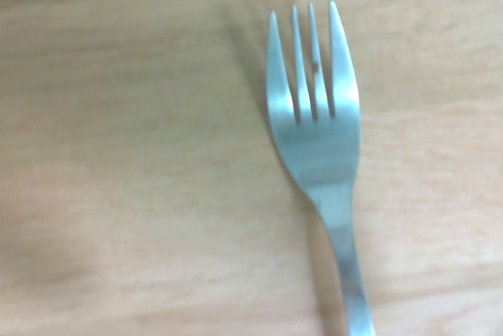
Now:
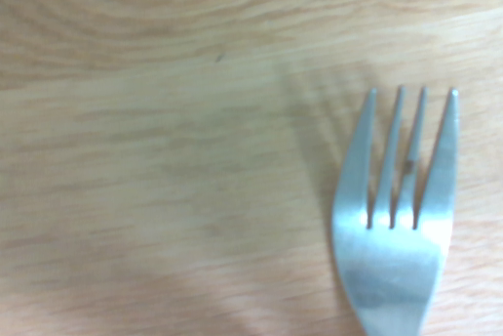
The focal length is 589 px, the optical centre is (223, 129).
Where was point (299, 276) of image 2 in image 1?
[217, 159]
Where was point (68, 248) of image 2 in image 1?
[41, 132]
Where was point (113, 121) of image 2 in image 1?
[78, 36]
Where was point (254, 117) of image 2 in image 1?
[187, 36]
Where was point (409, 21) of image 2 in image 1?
out of view
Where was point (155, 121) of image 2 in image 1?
[110, 37]
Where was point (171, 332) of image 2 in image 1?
[117, 198]
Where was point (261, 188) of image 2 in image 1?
[190, 90]
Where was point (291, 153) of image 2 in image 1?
[214, 65]
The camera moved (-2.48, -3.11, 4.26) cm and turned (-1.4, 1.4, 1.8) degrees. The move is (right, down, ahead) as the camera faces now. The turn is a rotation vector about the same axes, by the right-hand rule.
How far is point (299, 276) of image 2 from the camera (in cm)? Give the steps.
In image 1: (217, 159)
Lens distortion: small
Without the rotation = (217, 159) rotated by (1.4, -1.4, -1.8) degrees = (203, 145)
Parallax in y = 145 - 276 = -131 px
Pixels from centre = 145 - 129 = 16 px
Depth = (focal length × move down - pixels from centre × move ahead) / parallax = (589 × (-3.11) - 16 × 4.26) / (-131) = (-1831.79 - 68.16) / (-131) = -1899.95 / (-131) = 14.5 cm
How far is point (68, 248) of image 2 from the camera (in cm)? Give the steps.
In image 1: (41, 132)
Lens distortion: small
Without the rotation = (41, 132) rotated by (1.4, -1.4, -1.8) degrees = (25, 124)
Parallax in y = 124 - 248 = -124 px
Pixels from centre = 124 - 129 = -5 px
Depth = (focal length × move down - pixels from centre × move ahead) / parallax = (589 × (-3.11) - (-5) × 4.26) / (-124) = (-1831.79 - (-21.3)) / (-124) = -1810.49 / (-124) = 14.6 cm
